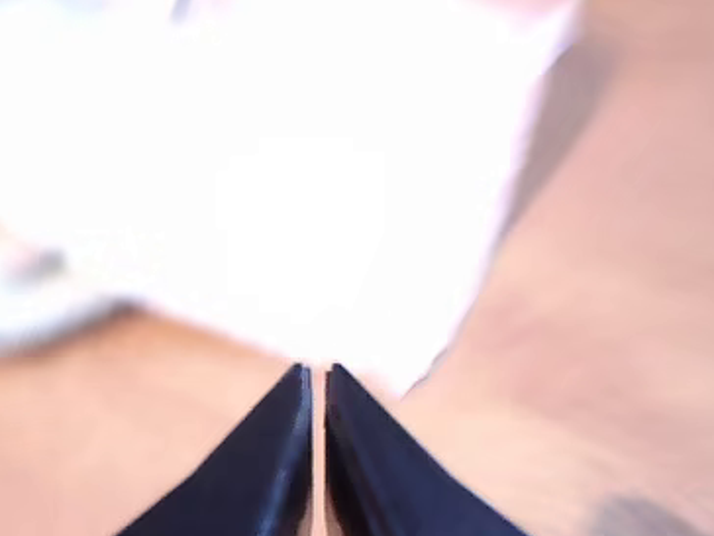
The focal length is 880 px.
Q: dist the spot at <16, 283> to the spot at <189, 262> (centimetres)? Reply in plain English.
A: The distance separating the spot at <16, 283> and the spot at <189, 262> is roughly 6 centimetres.
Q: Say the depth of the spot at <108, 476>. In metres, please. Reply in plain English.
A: In camera coordinates, the spot at <108, 476> has a depth of 0.24 metres.
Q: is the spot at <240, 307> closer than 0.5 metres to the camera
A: Yes.
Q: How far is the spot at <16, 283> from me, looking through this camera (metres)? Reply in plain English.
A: The spot at <16, 283> is at a depth of 0.29 metres.
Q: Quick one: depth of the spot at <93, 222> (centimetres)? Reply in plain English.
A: Along the camera's viewing axis, the spot at <93, 222> is 29 centimetres out.
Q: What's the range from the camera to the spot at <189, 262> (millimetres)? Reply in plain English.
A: The spot at <189, 262> has a depth from the camera of 266 millimetres.
